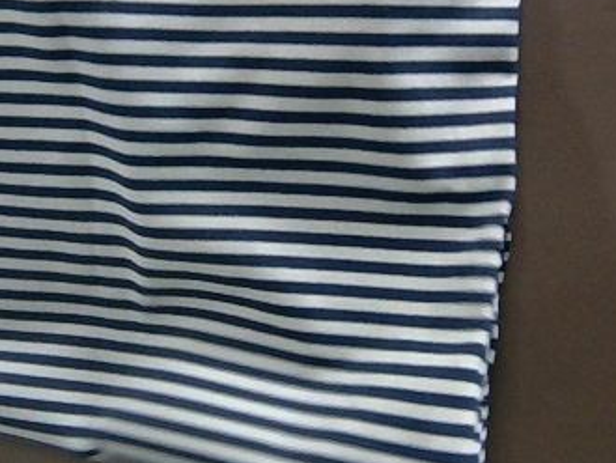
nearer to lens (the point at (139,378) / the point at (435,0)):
The point at (435,0)
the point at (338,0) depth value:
0.217 metres
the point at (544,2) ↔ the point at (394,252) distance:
0.073 metres
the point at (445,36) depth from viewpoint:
0.214 metres
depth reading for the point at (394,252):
0.229 metres
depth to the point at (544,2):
0.210 metres
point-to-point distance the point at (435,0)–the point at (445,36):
0.009 metres
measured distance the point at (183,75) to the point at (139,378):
0.088 metres
